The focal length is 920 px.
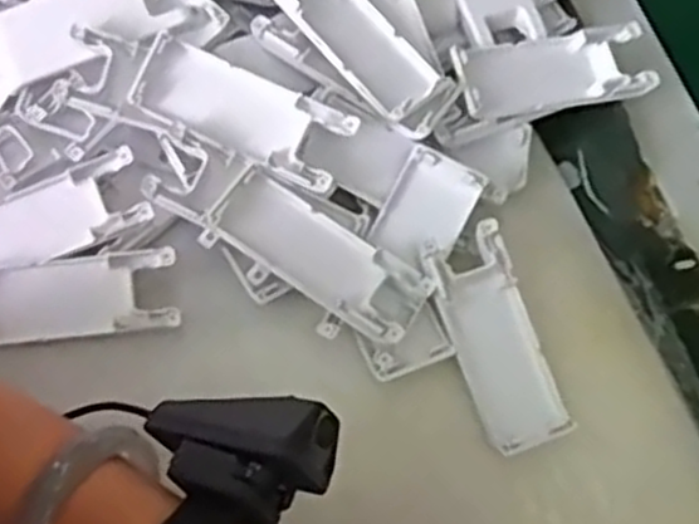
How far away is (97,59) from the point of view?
0.45 m

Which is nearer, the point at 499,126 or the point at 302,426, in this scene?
the point at 302,426

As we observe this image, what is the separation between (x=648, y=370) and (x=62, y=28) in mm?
330

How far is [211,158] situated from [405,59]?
4.37 inches

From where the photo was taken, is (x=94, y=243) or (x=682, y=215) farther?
(x=682, y=215)

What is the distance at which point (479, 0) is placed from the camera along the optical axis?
20.01 inches

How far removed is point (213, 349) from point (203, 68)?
0.14 m

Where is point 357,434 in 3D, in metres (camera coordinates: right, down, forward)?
(0.003, 0.082, 0.435)

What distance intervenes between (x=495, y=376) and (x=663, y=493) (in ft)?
0.31

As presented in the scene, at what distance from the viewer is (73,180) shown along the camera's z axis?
445mm

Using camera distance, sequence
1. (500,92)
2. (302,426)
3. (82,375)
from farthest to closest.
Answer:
1. (500,92)
2. (82,375)
3. (302,426)

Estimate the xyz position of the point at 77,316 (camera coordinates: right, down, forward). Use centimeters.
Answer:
(-13.1, 2.6, 43.2)

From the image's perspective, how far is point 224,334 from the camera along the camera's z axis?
0.44 m

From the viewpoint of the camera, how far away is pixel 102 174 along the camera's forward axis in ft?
1.47

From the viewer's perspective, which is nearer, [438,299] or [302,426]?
[302,426]

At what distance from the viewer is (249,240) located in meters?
0.43

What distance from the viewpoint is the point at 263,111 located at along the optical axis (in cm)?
44.4

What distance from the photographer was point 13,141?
18.18 inches

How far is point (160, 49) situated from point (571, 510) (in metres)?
0.29

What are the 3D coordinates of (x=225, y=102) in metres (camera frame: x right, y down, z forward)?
(-0.061, -0.077, 0.445)

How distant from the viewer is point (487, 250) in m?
0.44

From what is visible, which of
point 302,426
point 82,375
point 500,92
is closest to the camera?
point 302,426

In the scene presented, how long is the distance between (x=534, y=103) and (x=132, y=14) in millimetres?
208
